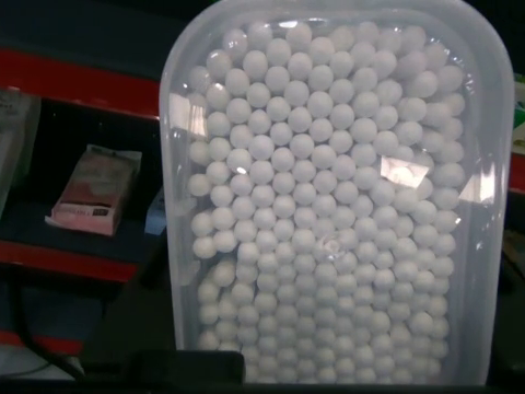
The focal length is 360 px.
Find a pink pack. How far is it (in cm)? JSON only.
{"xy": [86, 211], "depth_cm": 67.7}
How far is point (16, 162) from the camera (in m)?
0.702
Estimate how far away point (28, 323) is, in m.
0.892
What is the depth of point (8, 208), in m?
0.691
